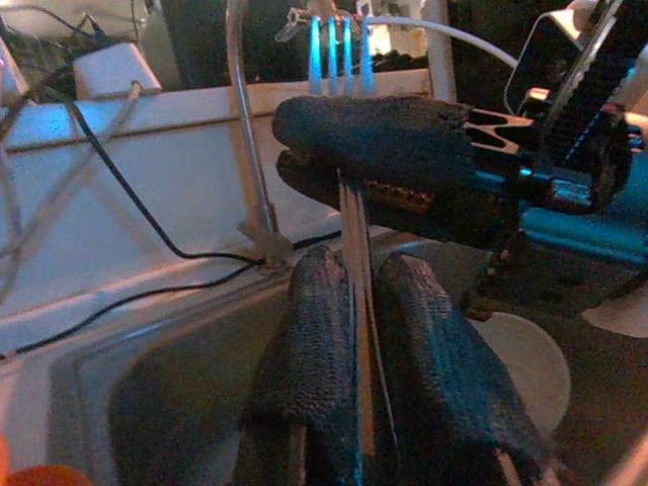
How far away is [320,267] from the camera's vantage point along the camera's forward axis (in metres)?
0.09

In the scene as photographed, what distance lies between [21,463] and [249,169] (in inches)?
14.57

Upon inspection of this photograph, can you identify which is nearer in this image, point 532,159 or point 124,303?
point 532,159

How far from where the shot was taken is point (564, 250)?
0.326 feet

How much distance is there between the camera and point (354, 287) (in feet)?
0.30

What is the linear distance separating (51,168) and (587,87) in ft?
1.48

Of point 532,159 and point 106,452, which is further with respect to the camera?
point 106,452

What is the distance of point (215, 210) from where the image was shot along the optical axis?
51.9 centimetres

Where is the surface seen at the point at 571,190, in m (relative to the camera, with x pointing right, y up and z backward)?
(0.060, 0.013, -0.100)

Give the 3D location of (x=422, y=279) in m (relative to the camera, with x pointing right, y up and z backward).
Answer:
(0.018, -0.007, -0.079)

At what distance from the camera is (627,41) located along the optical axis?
9.2 cm

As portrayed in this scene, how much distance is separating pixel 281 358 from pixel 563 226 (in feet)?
0.25

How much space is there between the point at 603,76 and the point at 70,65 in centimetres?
44.8

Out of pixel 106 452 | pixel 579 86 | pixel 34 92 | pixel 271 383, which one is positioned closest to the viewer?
pixel 271 383

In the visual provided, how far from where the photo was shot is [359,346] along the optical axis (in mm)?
79

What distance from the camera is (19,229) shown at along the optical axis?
0.40 m

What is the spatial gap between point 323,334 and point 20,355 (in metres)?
0.45

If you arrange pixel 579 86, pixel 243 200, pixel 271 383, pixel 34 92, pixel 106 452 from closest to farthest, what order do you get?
pixel 271 383 → pixel 579 86 → pixel 106 452 → pixel 34 92 → pixel 243 200

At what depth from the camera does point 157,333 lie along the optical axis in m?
0.41

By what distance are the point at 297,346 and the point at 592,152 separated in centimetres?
9.8

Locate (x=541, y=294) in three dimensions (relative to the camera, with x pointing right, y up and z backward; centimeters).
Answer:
(6.1, -1.4, -11.7)

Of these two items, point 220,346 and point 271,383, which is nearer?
point 271,383

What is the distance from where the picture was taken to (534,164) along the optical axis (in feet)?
0.34
